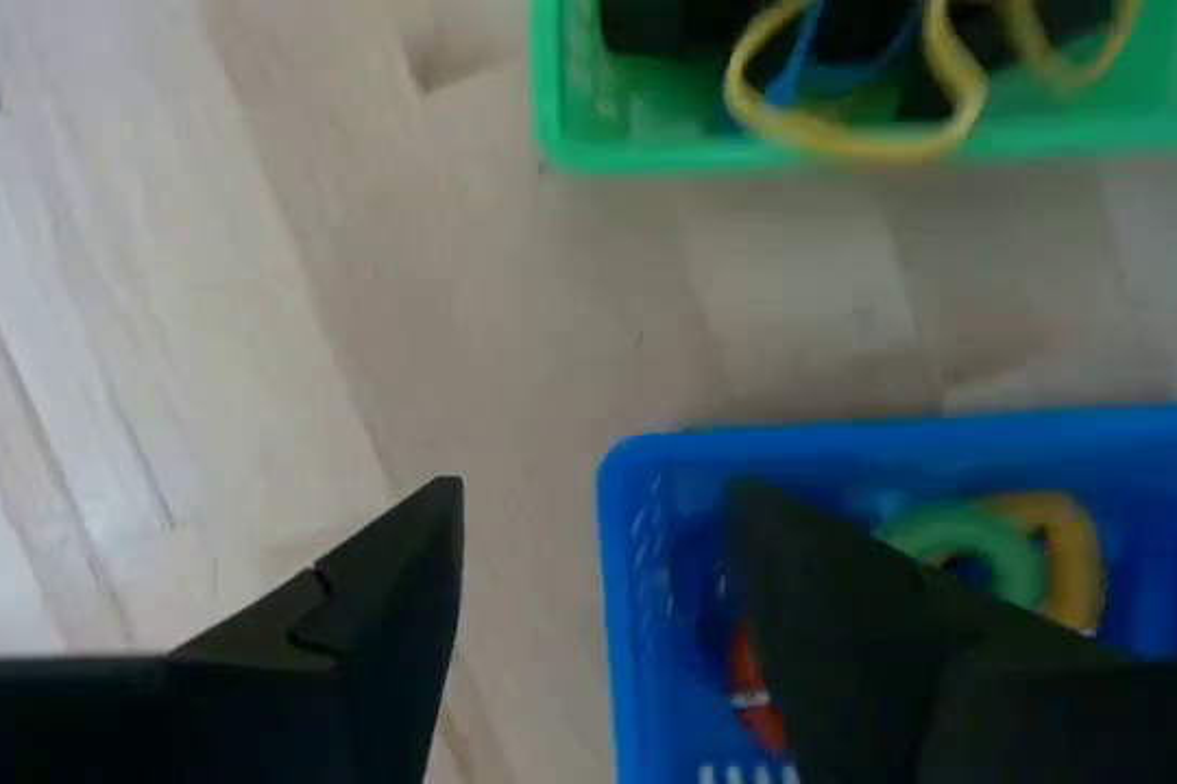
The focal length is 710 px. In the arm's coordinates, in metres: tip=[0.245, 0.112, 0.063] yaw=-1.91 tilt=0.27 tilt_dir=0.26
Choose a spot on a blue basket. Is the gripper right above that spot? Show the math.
Blue basket: pixel (1141, 460)
Spot straight below the gripper: (622, 426)
Error right in the image ≈ 0.118 m
Error up in the image ≈ -0.004 m
Image right, in the arm's axes = (cos(yaw), sin(yaw)) = (cos(-1.91), sin(-1.91)) = (-0.333, -0.943)
Image up, in the arm's axes = (-sin(yaw), cos(yaw)) = (0.943, -0.333)
Move = error right × image right + error up × image up = 0.118 × (-0.333, -0.943) + (-0.004) × (0.943, -0.333) = (-0.043, -0.110) m
Goal = tip + move = (0.245, 0.112) + (-0.043, -0.110) = (0.202, 0.002) m
Distance to move = √((-0.043)² + (-0.110)²) = 0.118 m
Lined up (within 0.02 m)? 0.118 ≥ 0.02, so no
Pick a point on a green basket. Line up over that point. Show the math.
Green basket: pixel (628, 109)
Spot straight below the gripper: (622, 426)
Error right in the image ≈ 0.000 m
Error up in the image ≈ 0.075 m
Image right, in the arm's axes = (cos(yaw), sin(yaw)) = (cos(-1.91), sin(-1.91)) = (-0.333, -0.943)
Image up, in the arm's axes = (-sin(yaw), cos(yaw)) = (0.943, -0.333)
Move = error right × image right + error up × image up = 0.000 × (-0.333, -0.943) + 0.075 × (0.943, -0.333) = (0.071, -0.025) m
Goal = tip + move = (0.245, 0.112) + (0.071, -0.025) = (0.316, 0.087) m
Distance to move = √(0.071² + (-0.025)²) = 0.075 m
Already lined up (within 0.02 m)? 0.075 ≥ 0.02, so no
